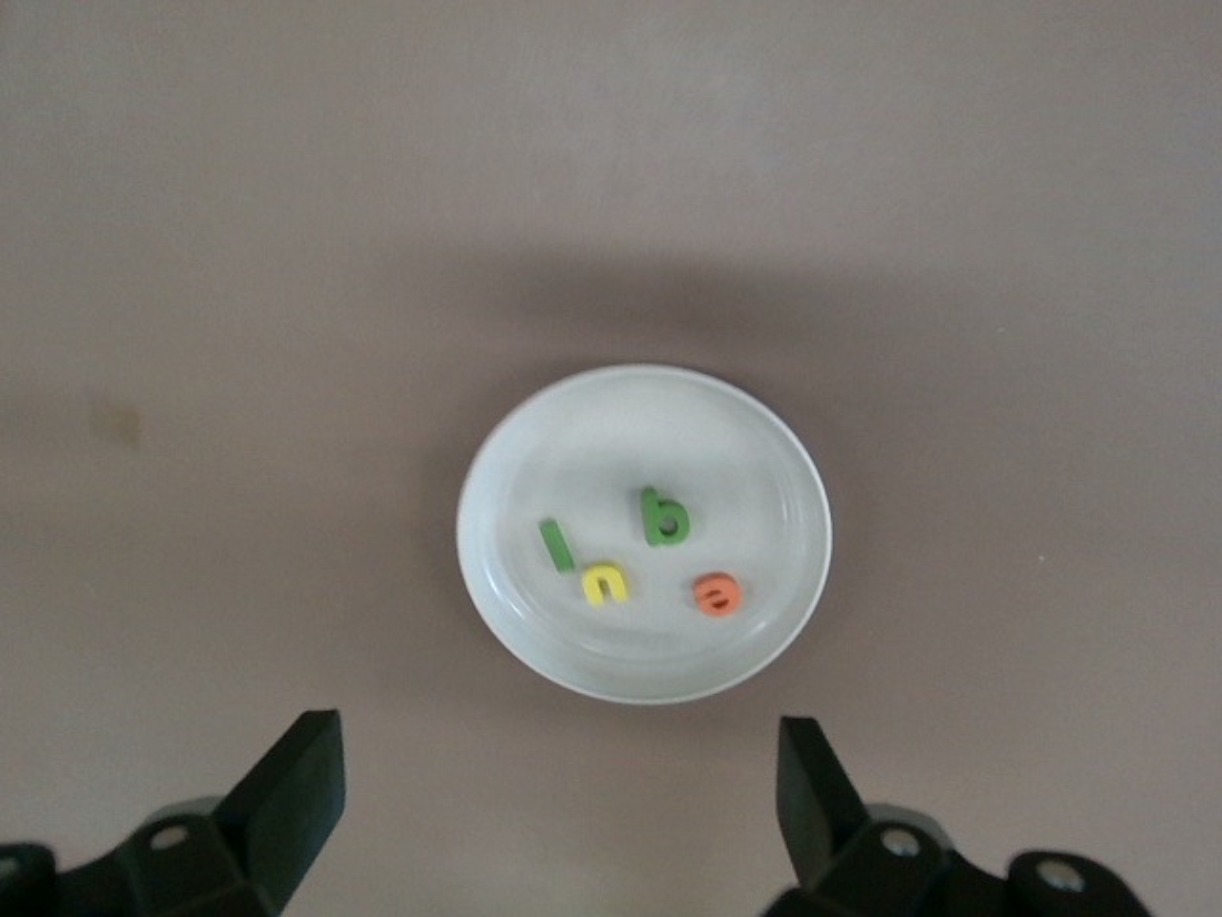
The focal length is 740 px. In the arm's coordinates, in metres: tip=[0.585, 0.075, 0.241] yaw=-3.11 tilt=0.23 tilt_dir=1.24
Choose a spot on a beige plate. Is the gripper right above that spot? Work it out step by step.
Beige plate: at (631, 440)
Spot straight below the gripper: (627, 425)
Offset right in the image ≈ 0.001 m
Offset up in the image ≈ -0.008 m
Image right, in the arm's axes = (cos(yaw), sin(yaw)) = (cos(-3.11), sin(-3.11)) = (-1.000, -0.032)
Image up, in the arm's axes = (-sin(yaw), cos(yaw)) = (0.032, -1.000)
Move = offset right * image right + offset up * image up = 0.001 * (-1.000, -0.032) + (-0.008) * (0.032, -1.000) = (-0.001, 0.008) m
Target = tip + move = (0.585, 0.075) + (-0.001, 0.008) = (0.584, 0.083) m
Length of the move = sqrt((-0.001)^2 + 0.008^2) = 0.008 m
Lined up (within 0.02 m)? 0.008 < 0.02, so yes
